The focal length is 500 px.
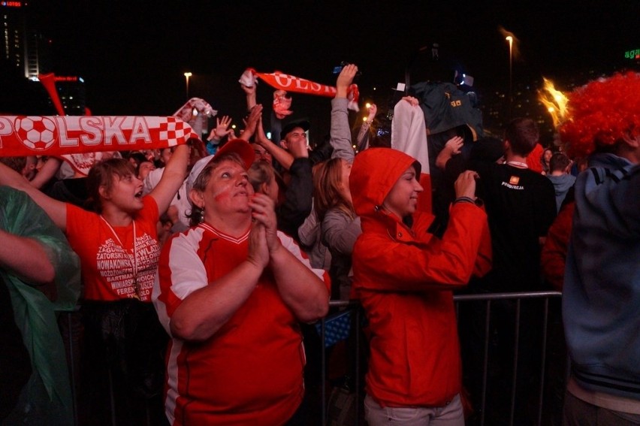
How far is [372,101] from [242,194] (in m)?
3.95

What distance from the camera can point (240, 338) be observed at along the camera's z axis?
7.31 ft

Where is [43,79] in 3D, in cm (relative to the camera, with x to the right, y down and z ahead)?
(-248, -120, 451)

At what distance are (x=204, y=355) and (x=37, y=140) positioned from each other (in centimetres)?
196

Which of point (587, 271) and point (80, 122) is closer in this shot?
point (587, 271)

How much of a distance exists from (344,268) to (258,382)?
1840 millimetres

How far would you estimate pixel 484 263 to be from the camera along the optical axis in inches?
126

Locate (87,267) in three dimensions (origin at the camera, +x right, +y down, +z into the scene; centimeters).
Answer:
(-148, 35, 320)

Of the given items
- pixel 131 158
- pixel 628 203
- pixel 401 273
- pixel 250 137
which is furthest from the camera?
pixel 131 158

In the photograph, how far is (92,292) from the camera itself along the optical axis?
128 inches

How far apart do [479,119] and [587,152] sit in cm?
235

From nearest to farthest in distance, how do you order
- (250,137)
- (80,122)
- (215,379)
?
1. (215,379)
2. (80,122)
3. (250,137)

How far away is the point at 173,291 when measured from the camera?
218 cm

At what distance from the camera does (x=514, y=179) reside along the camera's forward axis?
13.0ft

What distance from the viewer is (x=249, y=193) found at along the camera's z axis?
8.42ft

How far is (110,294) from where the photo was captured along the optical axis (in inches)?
127

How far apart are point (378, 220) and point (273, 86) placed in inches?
102

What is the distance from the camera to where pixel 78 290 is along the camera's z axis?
7.75 ft

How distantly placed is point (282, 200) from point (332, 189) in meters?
0.53

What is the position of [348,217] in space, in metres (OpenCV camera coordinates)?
(0.23, 0.04, 3.94)

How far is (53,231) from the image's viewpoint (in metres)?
2.28

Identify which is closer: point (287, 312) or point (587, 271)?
point (587, 271)

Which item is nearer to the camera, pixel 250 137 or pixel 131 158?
pixel 250 137
